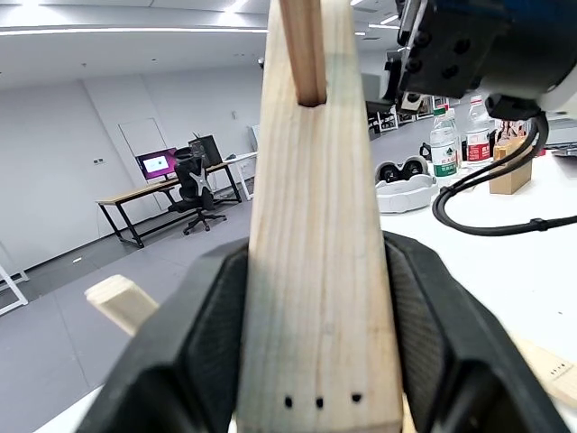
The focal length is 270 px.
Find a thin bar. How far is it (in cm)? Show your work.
Pixel: (301, 50)
Opposite edges: (289, 54), (324, 51)
Span in the image = √((324 − 289)² + (54 − 51)²) = 35 px
Actual span ≈ 1.1 cm
Distance from the camera = focal length × actual span ÷ span in the image = 270 × 1.1 ÷ 35 = 8.5 cm
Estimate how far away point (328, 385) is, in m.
0.068
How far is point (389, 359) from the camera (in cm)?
7.0
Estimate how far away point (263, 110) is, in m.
0.101
